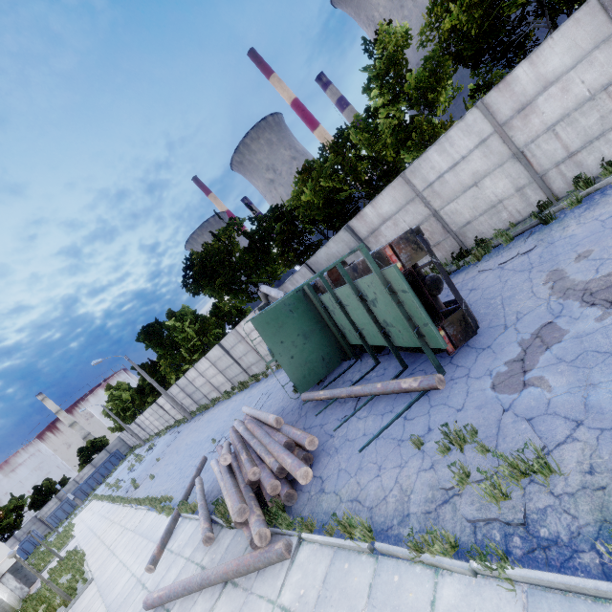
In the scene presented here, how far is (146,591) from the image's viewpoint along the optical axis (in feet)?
29.6

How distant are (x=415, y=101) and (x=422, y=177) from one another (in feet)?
9.04

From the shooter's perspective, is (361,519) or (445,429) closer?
(361,519)

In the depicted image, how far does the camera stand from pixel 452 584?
3.56 meters

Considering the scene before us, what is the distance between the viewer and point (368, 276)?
7.06 m

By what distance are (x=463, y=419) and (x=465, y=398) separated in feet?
1.79

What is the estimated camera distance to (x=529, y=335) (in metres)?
5.73

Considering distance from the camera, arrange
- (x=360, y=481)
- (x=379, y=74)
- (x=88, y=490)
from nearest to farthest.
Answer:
(x=360, y=481)
(x=379, y=74)
(x=88, y=490)

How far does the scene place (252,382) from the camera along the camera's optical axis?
2158 centimetres

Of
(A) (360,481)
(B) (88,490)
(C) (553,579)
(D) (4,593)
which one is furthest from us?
(B) (88,490)

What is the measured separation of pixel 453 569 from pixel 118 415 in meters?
57.3

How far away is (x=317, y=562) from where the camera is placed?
523cm

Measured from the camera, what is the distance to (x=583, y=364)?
4477mm

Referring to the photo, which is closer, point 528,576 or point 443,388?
point 528,576

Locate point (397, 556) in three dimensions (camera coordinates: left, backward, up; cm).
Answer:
(-127, -426, -348)

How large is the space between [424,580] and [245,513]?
13.3 ft

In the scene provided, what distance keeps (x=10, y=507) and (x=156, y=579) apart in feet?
209

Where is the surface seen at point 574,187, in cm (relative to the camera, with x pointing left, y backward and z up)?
(-768, -877, 338)

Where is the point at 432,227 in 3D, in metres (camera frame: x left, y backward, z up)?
(-4.62, -11.16, 2.88)

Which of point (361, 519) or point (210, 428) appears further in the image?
point (210, 428)

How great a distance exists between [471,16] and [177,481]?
2352 cm

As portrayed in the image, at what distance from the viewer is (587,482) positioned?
3.37m

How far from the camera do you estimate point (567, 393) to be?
4.32m
